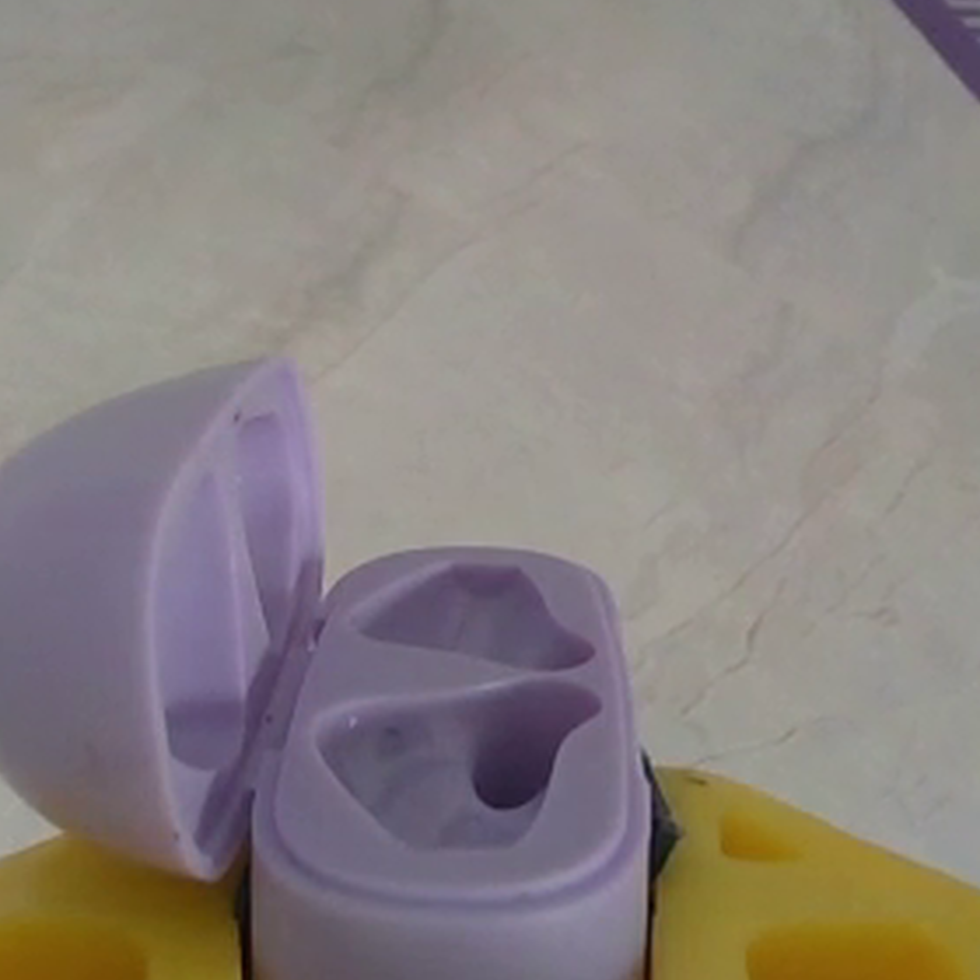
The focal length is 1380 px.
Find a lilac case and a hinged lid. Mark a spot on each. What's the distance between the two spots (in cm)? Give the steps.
Lilac case: pixel (407, 736), depth ≈ 7.8 cm
Hinged lid: pixel (134, 572), depth ≈ 6.4 cm
Gap across the image ≈ 1.7 cm
Depth gap = 7.8 − 6.4 = 1.4 cm
Total distance = √(gap across the image² + depth gap²) = √(1.7² + 1.4²) = 2.2 cm
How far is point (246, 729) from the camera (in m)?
0.077
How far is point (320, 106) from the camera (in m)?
0.384
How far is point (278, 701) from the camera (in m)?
0.083
